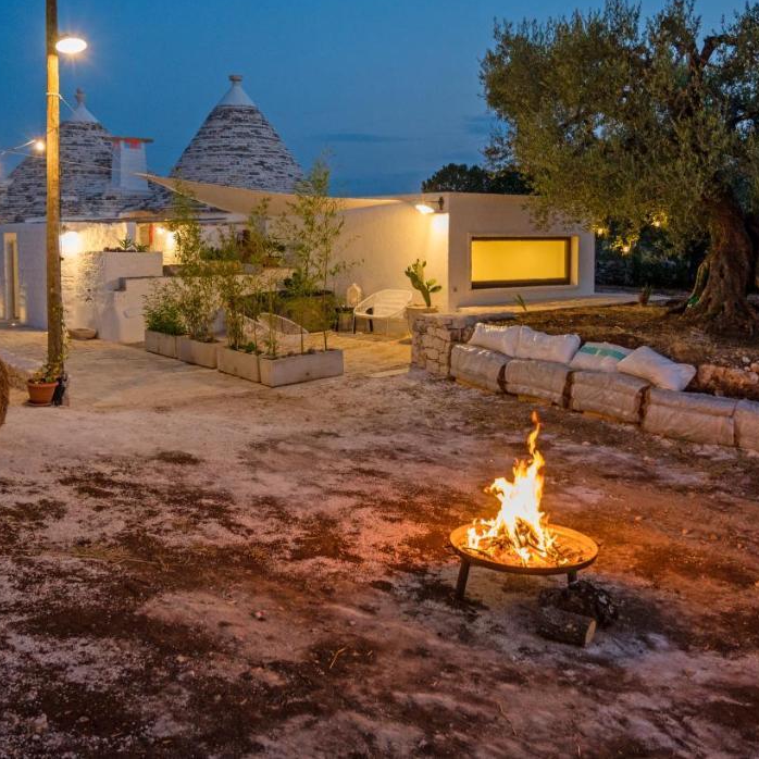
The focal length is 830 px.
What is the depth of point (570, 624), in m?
4.27
